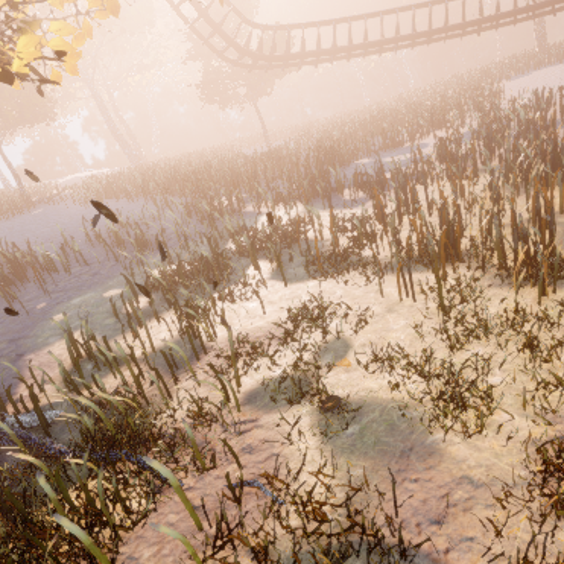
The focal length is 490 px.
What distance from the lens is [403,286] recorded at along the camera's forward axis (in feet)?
34.1

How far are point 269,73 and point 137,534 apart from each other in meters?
38.3

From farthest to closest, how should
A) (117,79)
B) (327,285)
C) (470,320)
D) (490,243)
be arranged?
(117,79) → (327,285) → (490,243) → (470,320)

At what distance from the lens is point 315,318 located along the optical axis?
32.3 feet

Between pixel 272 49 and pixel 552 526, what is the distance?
28.1m

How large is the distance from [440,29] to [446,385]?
27520mm

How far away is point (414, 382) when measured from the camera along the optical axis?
22.6ft

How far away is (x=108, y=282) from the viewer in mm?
15586

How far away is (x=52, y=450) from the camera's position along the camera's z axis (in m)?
7.51

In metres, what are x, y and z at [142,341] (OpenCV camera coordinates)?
(-2.94, 1.33, 10.53)

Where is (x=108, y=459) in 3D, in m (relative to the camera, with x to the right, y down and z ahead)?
(-2.42, 2.53, 6.73)

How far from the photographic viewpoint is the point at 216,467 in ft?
20.9

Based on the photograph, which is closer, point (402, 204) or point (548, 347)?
point (548, 347)

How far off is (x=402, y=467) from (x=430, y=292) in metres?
4.94

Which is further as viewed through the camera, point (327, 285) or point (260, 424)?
point (327, 285)

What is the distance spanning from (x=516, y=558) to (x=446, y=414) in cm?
222

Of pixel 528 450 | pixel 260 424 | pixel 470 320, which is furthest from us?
pixel 470 320

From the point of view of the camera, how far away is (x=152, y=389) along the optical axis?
9020mm

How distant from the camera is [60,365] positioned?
9.28 m

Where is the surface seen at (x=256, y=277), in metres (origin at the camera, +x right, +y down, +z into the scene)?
(-0.64, -0.03, 13.27)

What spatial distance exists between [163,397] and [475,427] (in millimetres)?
5051

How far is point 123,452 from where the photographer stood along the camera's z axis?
6806mm

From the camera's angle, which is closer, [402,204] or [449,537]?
[449,537]
